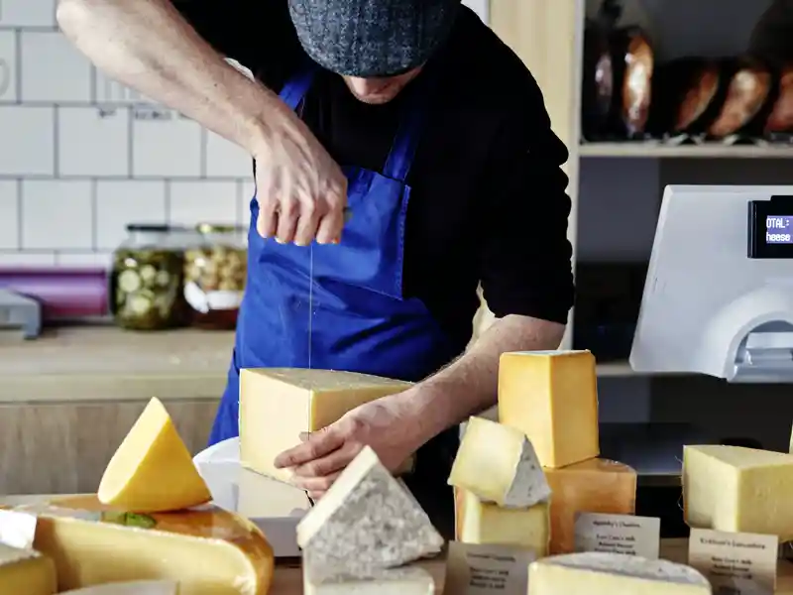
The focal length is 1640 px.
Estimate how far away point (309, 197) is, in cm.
168.5
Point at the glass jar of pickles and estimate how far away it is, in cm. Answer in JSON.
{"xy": [149, 279], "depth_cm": 266.5}
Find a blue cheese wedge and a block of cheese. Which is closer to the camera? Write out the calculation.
Blue cheese wedge: pixel (365, 524), depth ≈ 128.8 cm
Block of cheese: pixel (297, 408), depth ≈ 169.5 cm
Depths: 128.8 < 169.5
Answer: blue cheese wedge
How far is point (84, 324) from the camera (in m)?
2.76
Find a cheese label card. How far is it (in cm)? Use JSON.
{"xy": [618, 535], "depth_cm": 141.4}
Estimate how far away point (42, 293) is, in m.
2.73
